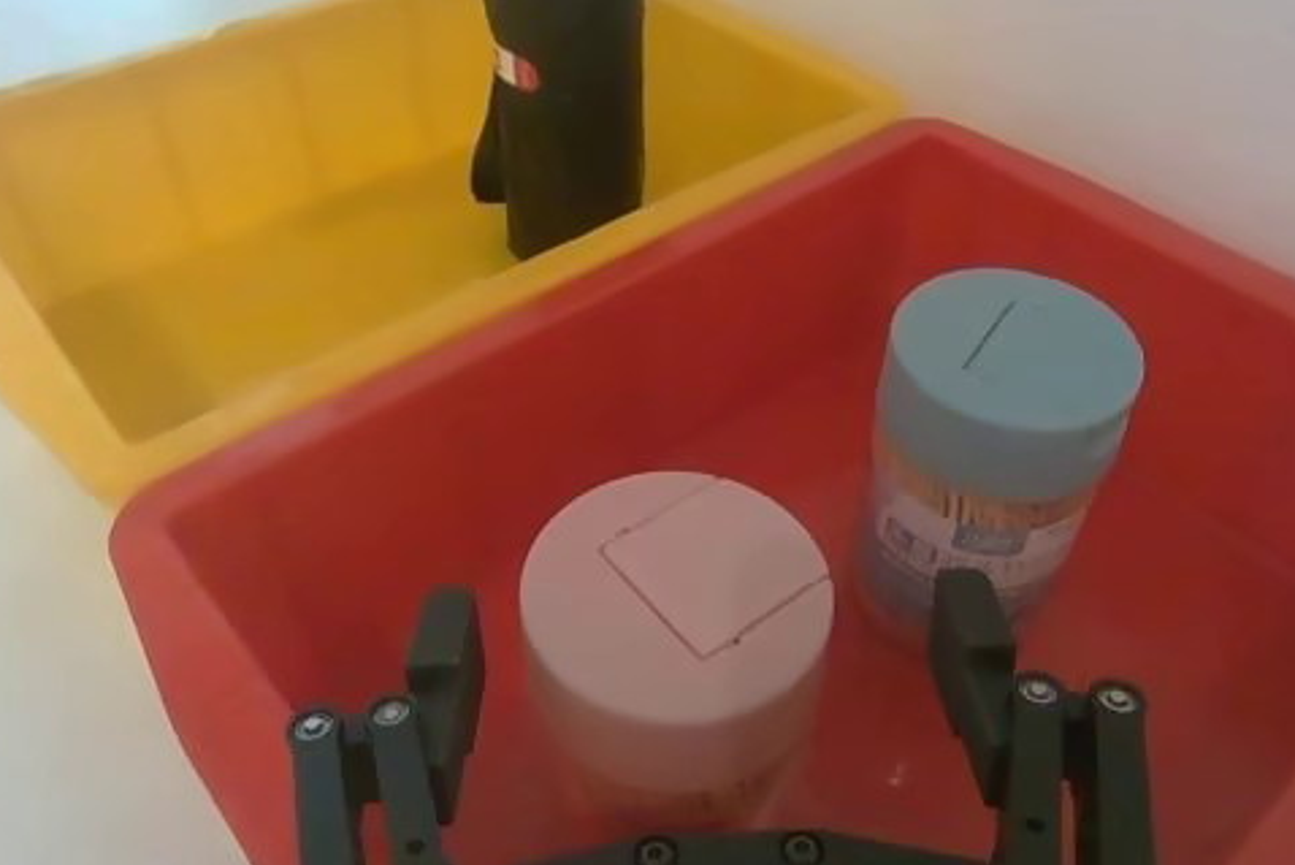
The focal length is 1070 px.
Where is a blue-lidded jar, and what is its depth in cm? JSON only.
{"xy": [1003, 440], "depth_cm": 19.5}
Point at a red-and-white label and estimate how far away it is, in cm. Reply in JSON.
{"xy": [516, 71], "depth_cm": 30.3}
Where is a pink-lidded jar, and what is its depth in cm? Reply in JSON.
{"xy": [678, 627], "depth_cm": 15.9}
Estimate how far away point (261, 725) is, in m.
0.16
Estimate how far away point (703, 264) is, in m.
0.26
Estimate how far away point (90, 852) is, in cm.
22.1
